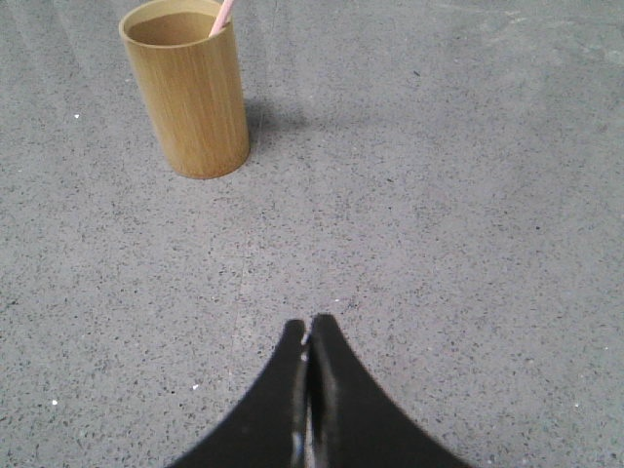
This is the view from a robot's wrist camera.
**Question:** Tell me: pixel (230, 421) or pixel (478, 88), which is nearer the camera?
**Answer:** Pixel (230, 421)

**Question:** What's the 3D distance pixel (160, 60) to pixel (230, 421)?
**Answer:** 32.1 cm

**Question:** For the log: distance between pixel (394, 62) and pixel (71, 198)?
**Answer:** 37.2 cm

**Question:** Pixel (71, 198) vs pixel (410, 446): how much deeper into the scene is the first?
**Answer:** 35.9 cm

**Question:** Is the distance from the camera to pixel (283, 177) smaller than the distance from the camera to pixel (160, 60)?
**Answer:** Nope

**Question:** what is distance of pixel (394, 62) to the camera
**Answer:** 55.7 cm

**Question:** Please estimate how far pixel (410, 446) lies from pixel (283, 177).
**Answer:** 37.9 cm

